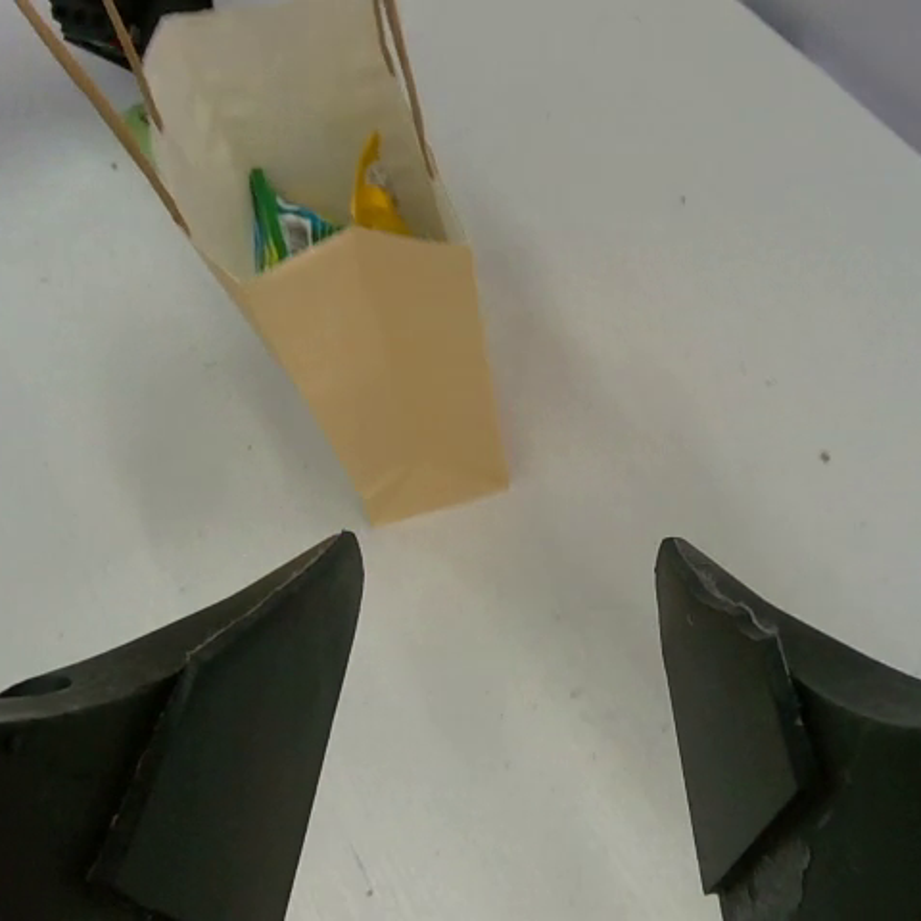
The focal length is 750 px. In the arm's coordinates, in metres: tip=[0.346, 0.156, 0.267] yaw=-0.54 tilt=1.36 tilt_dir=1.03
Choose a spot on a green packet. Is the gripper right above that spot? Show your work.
Green packet: at (290, 229)
Where the gripper would land: (526, 733)
Offset right in the image: about -0.117 m
Offset up in the image: about 0.219 m
Image right, in the arm's axes = (cos(yaw), sin(yaw)) = (cos(-0.54), sin(-0.54)) = (0.858, -0.514)
Image up, in the arm's axes = (-sin(yaw), cos(yaw)) = (0.514, 0.858)
Move = offset right * image right + offset up * image up = -0.117 * (0.858, -0.514) + 0.219 * (0.514, 0.858) = (0.012, 0.248) m
New position = tip + move = (0.346, 0.156) + (0.012, 0.248) = (0.358, 0.404) m
Length of the move = sqrt(0.012^2 + 0.248^2) = 0.248 m
Lined up (within 0.02 m)? 0.248 >= 0.02, so no
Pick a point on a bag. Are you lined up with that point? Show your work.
Bag: at (281, 87)
Where the gripper would land: (526, 733)
Offset right in the image: about -0.107 m
Offset up in the image: about 0.241 m
Image right, in the arm's axes = (cos(yaw), sin(yaw)) = (cos(-0.54), sin(-0.54)) = (0.858, -0.514)
Image up, in the arm's axes = (-sin(yaw), cos(yaw)) = (0.514, 0.858)
Move = offset right * image right + offset up * image up = -0.107 * (0.858, -0.514) + 0.241 * (0.514, 0.858) = (0.032, 0.262) m
New position = tip + move = (0.346, 0.156) + (0.032, 0.262) = (0.378, 0.418) m
Length of the move = sqrt(0.032^2 + 0.262^2) = 0.264 m
Lined up (within 0.02 m)? 0.264 >= 0.02, so no
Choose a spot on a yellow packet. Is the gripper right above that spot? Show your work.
Yellow packet: at (375, 210)
Where the gripper would land: (526, 733)
Offset right in the image: about -0.067 m
Offset up in the image: about 0.198 m
Image right, in the arm's axes = (cos(yaw), sin(yaw)) = (cos(-0.54), sin(-0.54)) = (0.858, -0.514)
Image up, in the arm's axes = (-sin(yaw), cos(yaw)) = (0.514, 0.858)
Move = offset right * image right + offset up * image up = -0.067 * (0.858, -0.514) + 0.198 * (0.514, 0.858) = (0.044, 0.204) m
New position = tip + move = (0.346, 0.156) + (0.044, 0.204) = (0.390, 0.360) m
Length of the move = sqrt(0.044^2 + 0.204^2) = 0.209 m
Lined up (within 0.02 m)? 0.209 >= 0.02, so no
